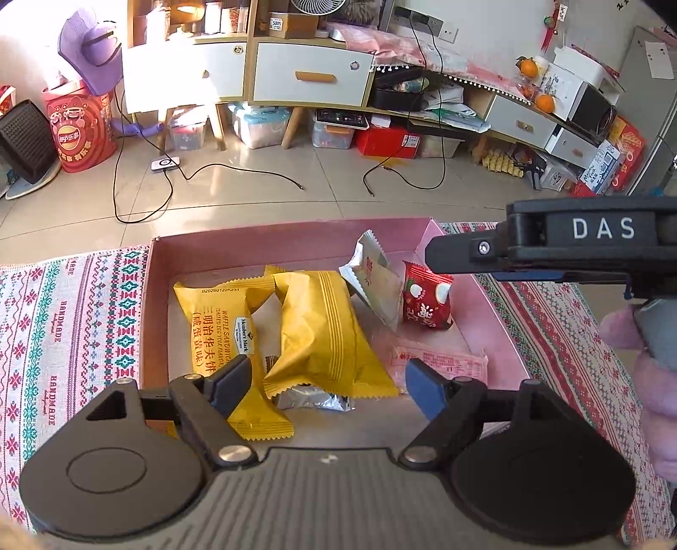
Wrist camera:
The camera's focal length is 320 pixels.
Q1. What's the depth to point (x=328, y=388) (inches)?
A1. I'd estimate 6.5in.

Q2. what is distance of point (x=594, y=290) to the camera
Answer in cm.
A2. That's 100.0cm.

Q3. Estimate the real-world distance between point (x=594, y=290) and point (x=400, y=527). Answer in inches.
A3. 58.4in or so.

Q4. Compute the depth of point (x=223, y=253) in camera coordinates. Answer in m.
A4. Roughly 0.246m.

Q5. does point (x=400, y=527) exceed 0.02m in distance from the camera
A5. Yes

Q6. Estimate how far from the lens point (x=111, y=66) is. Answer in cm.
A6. Point (x=111, y=66) sits about 61.7cm away.

